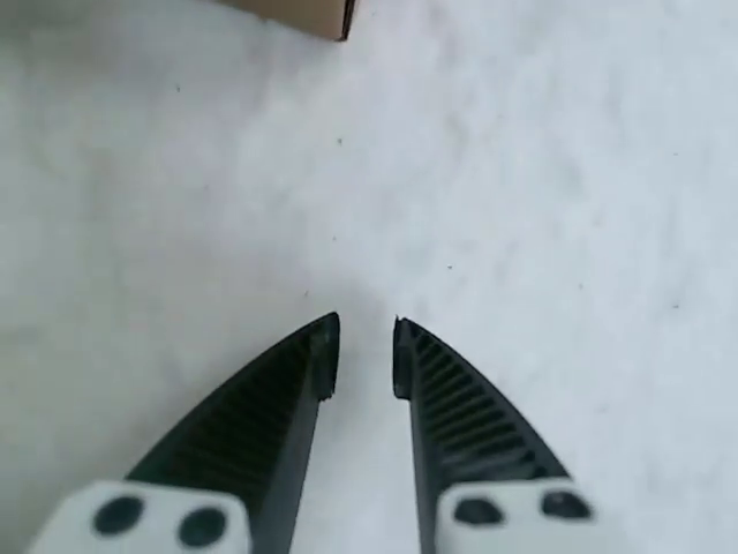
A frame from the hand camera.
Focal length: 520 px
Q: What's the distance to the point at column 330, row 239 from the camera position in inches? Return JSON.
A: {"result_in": 5.9}
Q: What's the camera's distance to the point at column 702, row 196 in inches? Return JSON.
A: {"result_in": 6.5}
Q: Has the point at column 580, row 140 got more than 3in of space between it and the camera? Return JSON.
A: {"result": true}
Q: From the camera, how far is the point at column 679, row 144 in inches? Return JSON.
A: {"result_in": 6.5}
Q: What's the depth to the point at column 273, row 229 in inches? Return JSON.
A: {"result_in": 5.9}
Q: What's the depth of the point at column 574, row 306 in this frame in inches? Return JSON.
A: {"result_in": 6.2}
